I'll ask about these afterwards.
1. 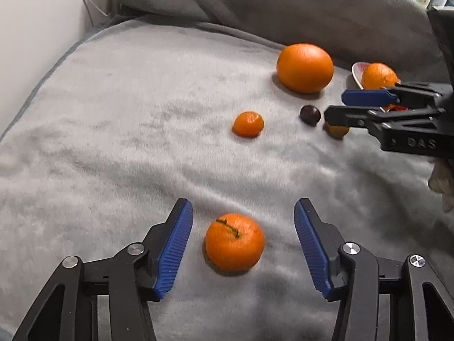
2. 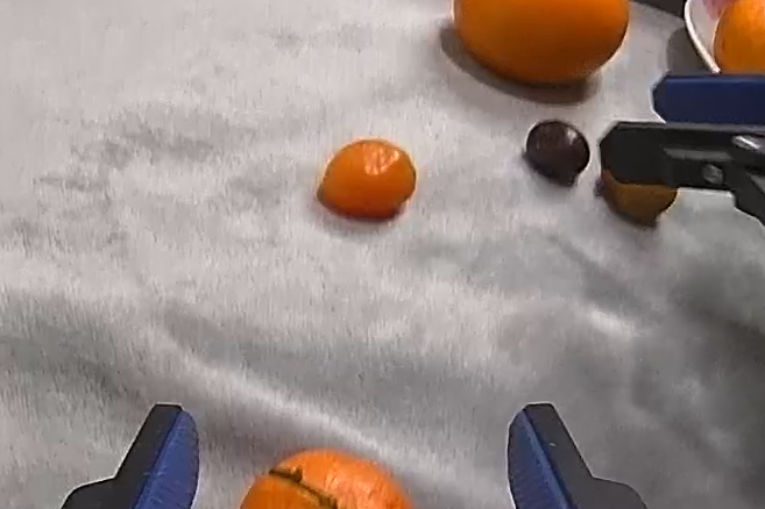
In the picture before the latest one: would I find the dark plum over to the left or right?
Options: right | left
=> right
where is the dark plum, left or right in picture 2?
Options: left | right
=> right
